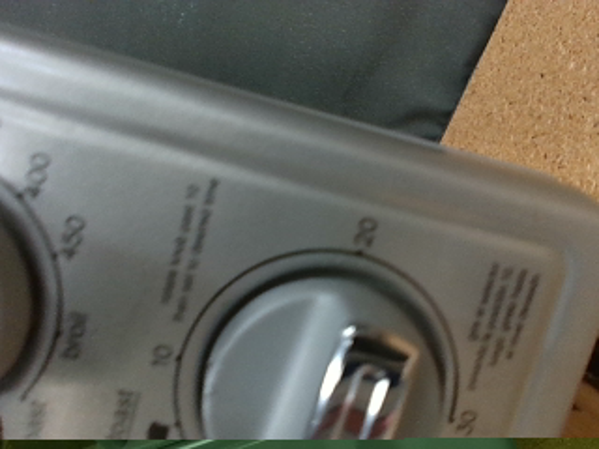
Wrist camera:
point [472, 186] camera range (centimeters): 8.6
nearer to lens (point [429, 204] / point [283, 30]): point [429, 204]
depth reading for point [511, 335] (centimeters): 9.0
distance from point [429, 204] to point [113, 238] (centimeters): 4.6
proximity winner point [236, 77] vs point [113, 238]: point [113, 238]
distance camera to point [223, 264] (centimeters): 8.4
